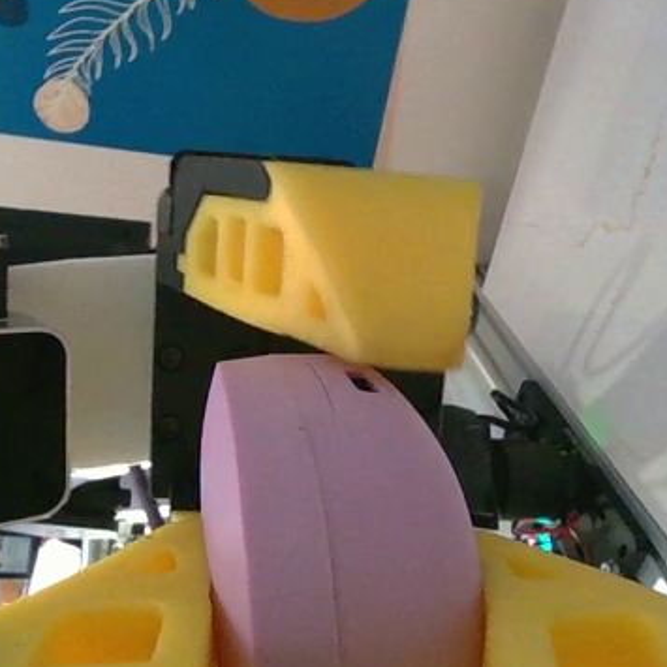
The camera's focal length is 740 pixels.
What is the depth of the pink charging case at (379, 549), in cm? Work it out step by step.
Real size: about 2.8 cm
Edges: (209, 566), (474, 540)
Size in the image = sqrt((474 - 209)^2 + (566 - 540)^2) = 266 px
Depth = focal length * real size / size in the image = 740 * 2.8 / 266 = 7.8 cm
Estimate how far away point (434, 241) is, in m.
0.10
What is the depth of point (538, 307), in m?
0.66
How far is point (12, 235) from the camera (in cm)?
23.2
